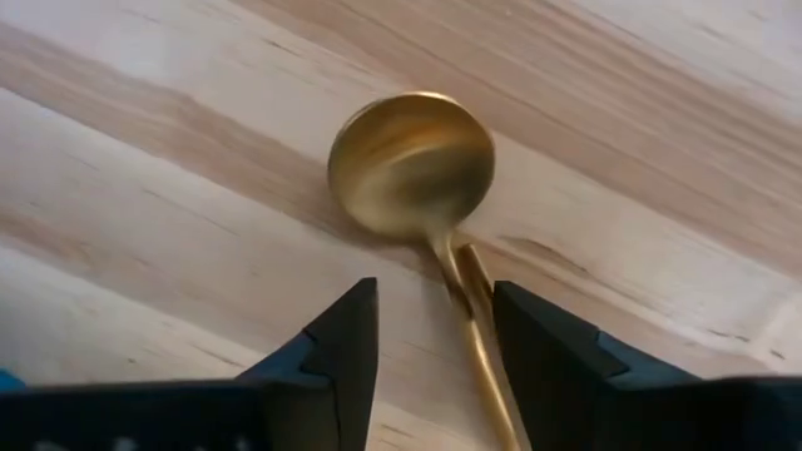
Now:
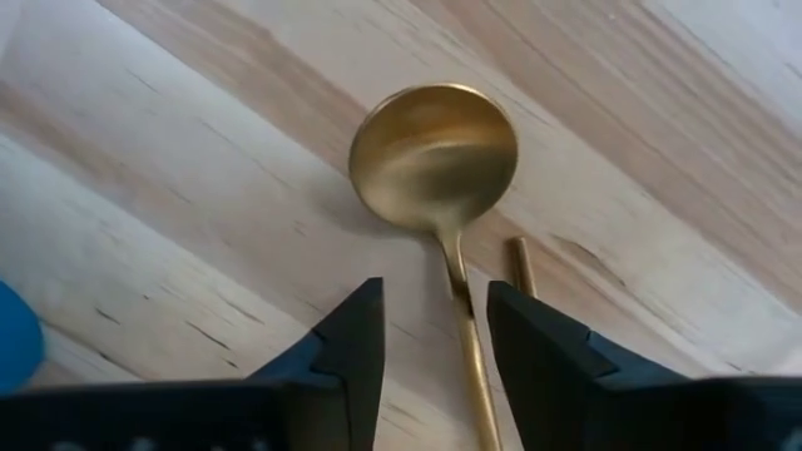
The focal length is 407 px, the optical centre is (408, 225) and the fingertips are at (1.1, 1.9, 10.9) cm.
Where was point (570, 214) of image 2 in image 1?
[519, 214]
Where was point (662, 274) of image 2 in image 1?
[624, 256]
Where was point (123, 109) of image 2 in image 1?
[72, 192]
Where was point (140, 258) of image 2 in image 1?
[119, 325]
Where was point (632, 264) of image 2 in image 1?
[590, 251]
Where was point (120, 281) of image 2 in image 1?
[105, 349]
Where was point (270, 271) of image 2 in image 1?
[242, 317]
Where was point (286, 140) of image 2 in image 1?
[227, 193]
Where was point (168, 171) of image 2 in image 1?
[126, 241]
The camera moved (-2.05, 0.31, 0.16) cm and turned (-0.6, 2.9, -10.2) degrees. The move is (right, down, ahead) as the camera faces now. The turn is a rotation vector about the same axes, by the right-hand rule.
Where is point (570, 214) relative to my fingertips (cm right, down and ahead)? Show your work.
Same point in image 1: (519, 214)
Lens distortion: small
Without the rotation = (519, 214) rotated by (0.6, -2.9, 10.2) degrees = (498, 228)
Parallax in x = 498 - 570 = -72 px
Pixels from centre = 498 - 408 = 90 px
Depth = (focal length * move right - pixels from centre * move ahead) / parallax = (407 * (-2.05) - 90 * 0.16) / (-72) = (-834.35 - 14.4) / (-72) = -848.75 / (-72) = 11.8 cm
Right of the camera = (x - centre x) * depth / focal length = (570 - 408) * 11.8 / 407 = 4.7 cm
Down from the camera = (y - centre y) * depth / focal length = (214 - 225) * 11.8 / 407 = -0.3 cm
Offset = (right, down, depth) - fingertips = (4.7, -0.3, 11.8) - (1.1, 1.9, 10.9) = (3.6, -2.2, 0.9) cm
Would the fingertips close on that exact spot? no
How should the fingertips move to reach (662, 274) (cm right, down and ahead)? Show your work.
Same point in image 1: (624, 256)
Lens distortion: small
Without the rotation = (624, 256) rotated by (0.6, -2.9, 10.2) degrees = (590, 286)
Parallax in x = 590 - 662 = -72 px
Pixels from centre = 590 - 408 = 182 px
Depth = (focal length * move right - pixels from centre * move ahead) / parallax = (407 * (-2.05) - 182 * 0.16) / (-72) = (-834.35 - 29.12) / (-72) = -863.47 / (-72) = 12.0 cm
Right of the camera = (x - centre x) * depth / focal length = (662 - 408) * 12.0 / 407 = 7.5 cm
Down from the camera = (y - centre y) * depth / focal length = (274 - 225) * 12.0 / 407 = 1.4 cm
Offset = (right, down, depth) - fingertips = (7.5, 1.4, 12.0) - (1.1, 1.9, 10.9) = (6.4, -0.5, 1.1) cm
Would the fingertips close on that exact spot? no
